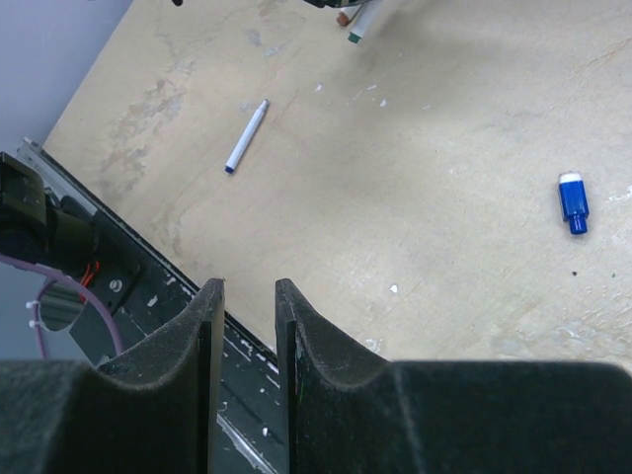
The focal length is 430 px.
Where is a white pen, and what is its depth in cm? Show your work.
Location: (244, 140)
Opposite edges: (227, 172), (265, 100)
Size in pixels = √((265 - 227)² + (172 - 100)²) = 81 px
True size ≈ 8.5 cm
Distance = focal length · true size / size in pixels = 430 · 8.5 / 81 = 45.1 cm
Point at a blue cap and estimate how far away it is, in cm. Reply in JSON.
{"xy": [576, 221], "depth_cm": 26.2}
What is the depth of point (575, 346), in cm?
25.2
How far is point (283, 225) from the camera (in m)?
0.386
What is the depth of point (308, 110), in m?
0.411
